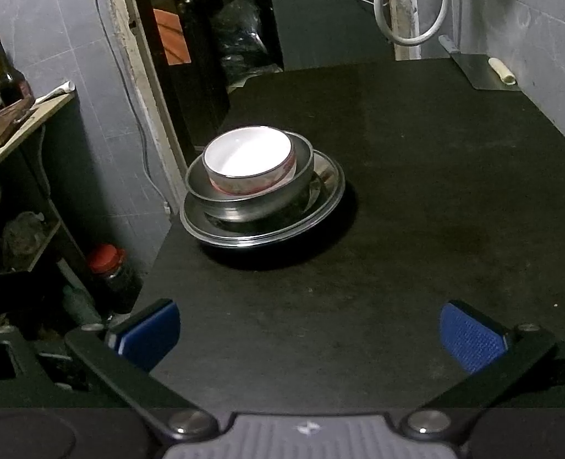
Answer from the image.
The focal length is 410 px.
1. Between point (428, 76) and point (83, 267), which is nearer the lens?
Going with point (428, 76).
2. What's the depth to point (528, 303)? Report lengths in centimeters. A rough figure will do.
Its depth is about 26 cm.
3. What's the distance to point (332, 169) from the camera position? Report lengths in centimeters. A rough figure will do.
40 cm.
